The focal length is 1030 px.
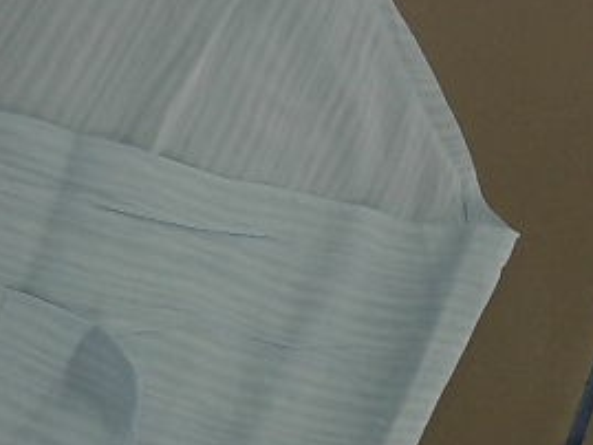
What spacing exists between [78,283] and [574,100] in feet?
0.819

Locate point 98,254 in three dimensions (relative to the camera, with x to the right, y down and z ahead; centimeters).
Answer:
(-5.9, 1.0, 30.4)

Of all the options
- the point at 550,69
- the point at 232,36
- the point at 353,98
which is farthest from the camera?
the point at 550,69

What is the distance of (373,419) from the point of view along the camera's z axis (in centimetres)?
36.1

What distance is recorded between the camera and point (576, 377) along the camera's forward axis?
455 millimetres

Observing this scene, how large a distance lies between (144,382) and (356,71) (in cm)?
13.7

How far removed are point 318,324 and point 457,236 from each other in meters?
0.073

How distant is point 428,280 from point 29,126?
16.2 cm

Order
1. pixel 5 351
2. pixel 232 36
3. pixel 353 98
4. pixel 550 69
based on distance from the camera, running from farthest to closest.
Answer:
1. pixel 550 69
2. pixel 353 98
3. pixel 232 36
4. pixel 5 351

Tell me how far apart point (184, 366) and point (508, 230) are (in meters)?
0.150

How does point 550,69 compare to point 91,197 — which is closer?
point 91,197

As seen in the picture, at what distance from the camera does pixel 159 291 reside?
318 mm

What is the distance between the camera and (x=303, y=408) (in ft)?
1.140

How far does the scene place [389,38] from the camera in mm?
382

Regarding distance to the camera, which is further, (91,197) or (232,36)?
(232,36)

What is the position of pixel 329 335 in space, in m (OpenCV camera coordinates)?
(0.012, 0.040, 0.357)

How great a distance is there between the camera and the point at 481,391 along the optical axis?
0.416m

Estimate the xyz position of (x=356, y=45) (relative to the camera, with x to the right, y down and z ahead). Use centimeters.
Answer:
(2.1, -6.3, 37.2)

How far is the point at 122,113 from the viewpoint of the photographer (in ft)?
1.022

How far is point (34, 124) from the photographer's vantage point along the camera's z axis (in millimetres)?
293

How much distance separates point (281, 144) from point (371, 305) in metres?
0.067

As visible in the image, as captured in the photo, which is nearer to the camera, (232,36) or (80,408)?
(80,408)

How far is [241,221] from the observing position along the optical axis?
33.8 cm
